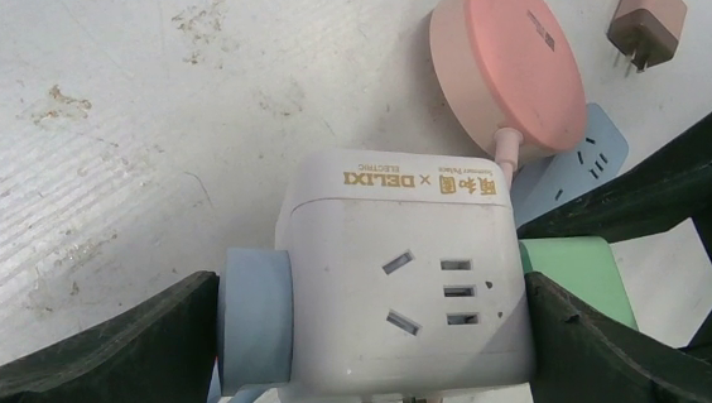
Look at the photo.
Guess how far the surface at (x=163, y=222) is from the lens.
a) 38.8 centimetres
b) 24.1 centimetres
b

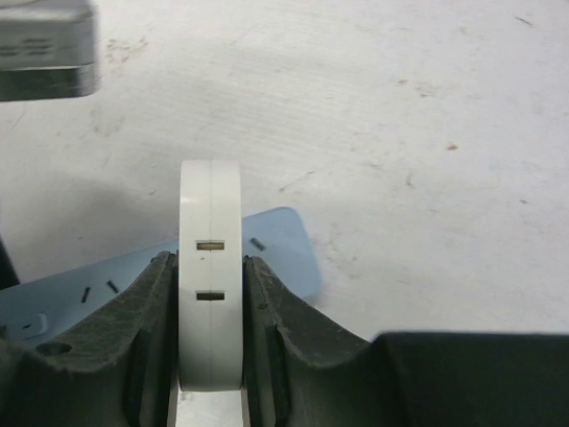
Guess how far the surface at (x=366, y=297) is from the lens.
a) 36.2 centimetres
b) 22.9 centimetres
b

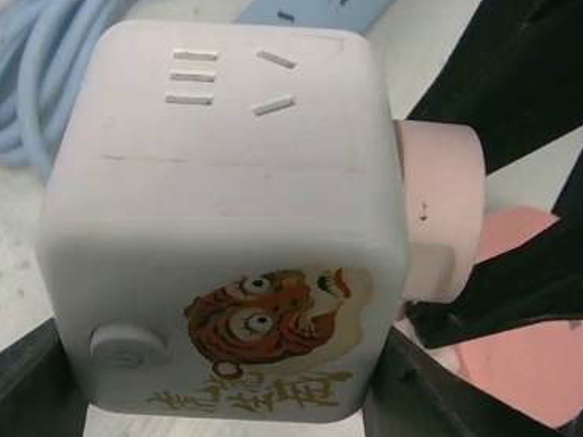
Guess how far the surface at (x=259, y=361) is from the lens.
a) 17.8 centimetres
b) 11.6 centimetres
b

